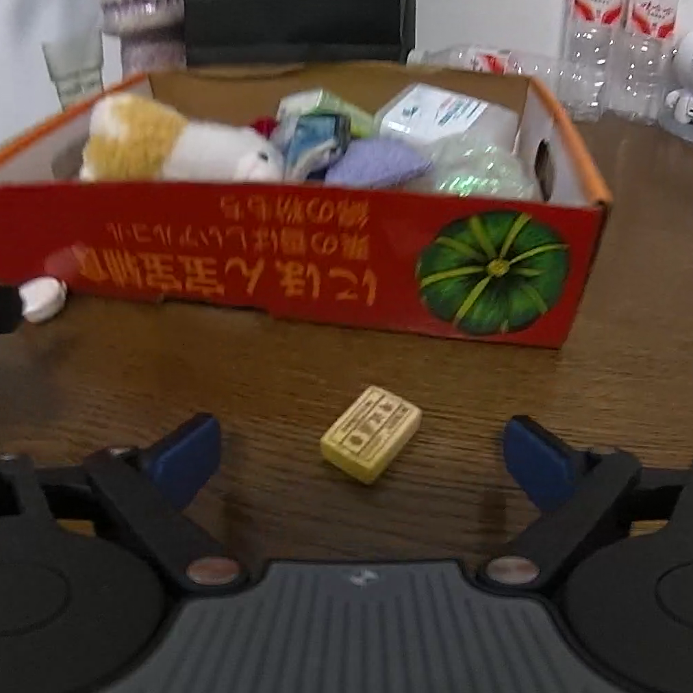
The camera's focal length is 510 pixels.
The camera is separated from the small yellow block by 17 cm.
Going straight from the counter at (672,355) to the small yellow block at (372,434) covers 15 cm.
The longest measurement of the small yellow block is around 3 cm.
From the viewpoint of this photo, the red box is 21 cm away.
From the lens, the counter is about 21 cm away.
